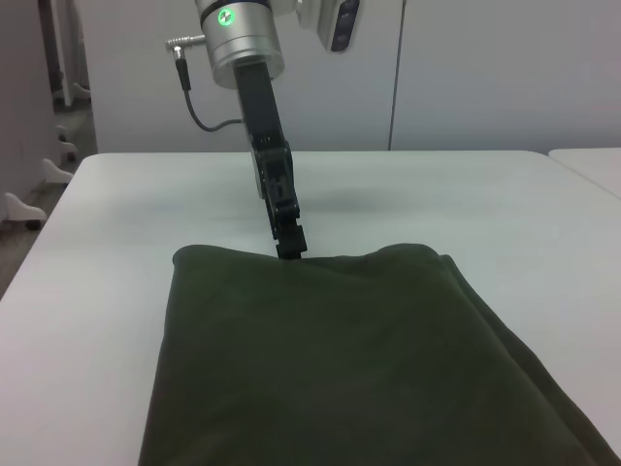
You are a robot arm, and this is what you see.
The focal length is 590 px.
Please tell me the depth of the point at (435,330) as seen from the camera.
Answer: 389 mm
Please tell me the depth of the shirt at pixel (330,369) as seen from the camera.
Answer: 351 mm
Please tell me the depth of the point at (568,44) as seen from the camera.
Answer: 808 mm
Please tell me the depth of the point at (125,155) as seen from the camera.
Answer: 728 mm
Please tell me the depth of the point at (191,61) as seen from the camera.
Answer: 760 mm
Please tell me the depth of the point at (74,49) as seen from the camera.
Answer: 3493 mm
